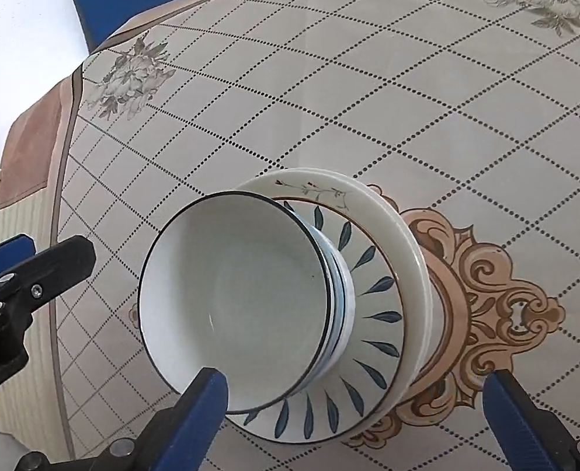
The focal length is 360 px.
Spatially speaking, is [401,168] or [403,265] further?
[401,168]

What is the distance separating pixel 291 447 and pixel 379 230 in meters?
0.200

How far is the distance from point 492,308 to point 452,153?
0.407 feet

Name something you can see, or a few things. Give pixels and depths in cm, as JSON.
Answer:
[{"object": "blue-leaf plate", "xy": [368, 311], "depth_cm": 24.1}]

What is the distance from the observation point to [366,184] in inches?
11.05

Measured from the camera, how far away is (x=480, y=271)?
236 millimetres

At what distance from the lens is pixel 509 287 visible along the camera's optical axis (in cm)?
22.6

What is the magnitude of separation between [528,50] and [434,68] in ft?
0.305

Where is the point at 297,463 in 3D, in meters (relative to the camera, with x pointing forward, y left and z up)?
(0.268, 0.001, -0.196)

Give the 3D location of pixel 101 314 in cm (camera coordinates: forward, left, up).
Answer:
(38.7, 23.3, -8.7)

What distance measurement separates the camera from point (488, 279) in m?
0.233

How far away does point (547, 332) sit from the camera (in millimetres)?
208

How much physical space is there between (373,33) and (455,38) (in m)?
0.077

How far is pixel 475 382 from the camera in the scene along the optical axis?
224 millimetres

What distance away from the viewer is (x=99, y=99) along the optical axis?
1.512ft

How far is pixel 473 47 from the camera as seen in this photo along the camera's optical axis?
10.30 inches

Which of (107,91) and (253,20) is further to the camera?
(107,91)
